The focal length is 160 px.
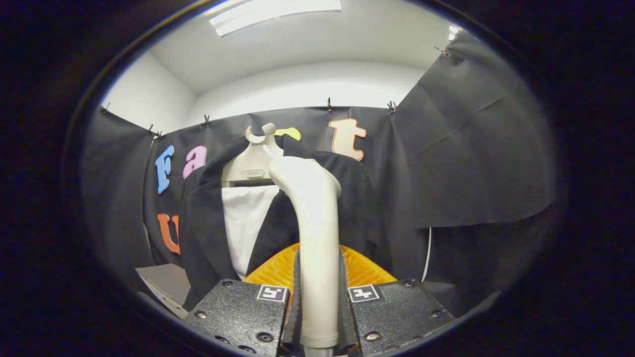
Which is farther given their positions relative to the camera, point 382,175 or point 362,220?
point 382,175

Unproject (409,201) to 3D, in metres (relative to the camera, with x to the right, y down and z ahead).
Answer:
(0.399, 0.111, 0.651)

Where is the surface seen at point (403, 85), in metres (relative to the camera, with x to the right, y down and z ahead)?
(0.640, -0.861, 0.915)

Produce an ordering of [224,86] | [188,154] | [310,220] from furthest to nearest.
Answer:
[224,86] > [188,154] > [310,220]

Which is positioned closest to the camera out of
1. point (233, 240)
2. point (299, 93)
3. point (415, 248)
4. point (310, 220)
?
point (310, 220)

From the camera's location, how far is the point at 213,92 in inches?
41.15

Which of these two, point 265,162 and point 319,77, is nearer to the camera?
point 265,162

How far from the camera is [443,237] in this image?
506 millimetres

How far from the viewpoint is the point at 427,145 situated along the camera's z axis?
1.744ft

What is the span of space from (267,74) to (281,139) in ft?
4.328

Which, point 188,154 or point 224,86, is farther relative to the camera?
point 224,86

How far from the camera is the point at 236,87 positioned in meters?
1.029

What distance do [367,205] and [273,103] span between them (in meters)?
0.989

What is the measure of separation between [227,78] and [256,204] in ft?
5.706

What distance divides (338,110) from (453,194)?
73.2cm

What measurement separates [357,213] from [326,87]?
1.049 meters

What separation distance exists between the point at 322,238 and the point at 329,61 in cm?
157.5

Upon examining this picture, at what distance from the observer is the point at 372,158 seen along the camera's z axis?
29.52 inches

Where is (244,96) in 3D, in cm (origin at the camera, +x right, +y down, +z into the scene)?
(-59.9, -74.0, 95.9)

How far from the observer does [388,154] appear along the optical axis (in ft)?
2.474

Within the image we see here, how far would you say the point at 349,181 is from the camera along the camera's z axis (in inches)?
9.45

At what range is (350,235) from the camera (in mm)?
205

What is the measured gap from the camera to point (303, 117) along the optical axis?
2.548ft
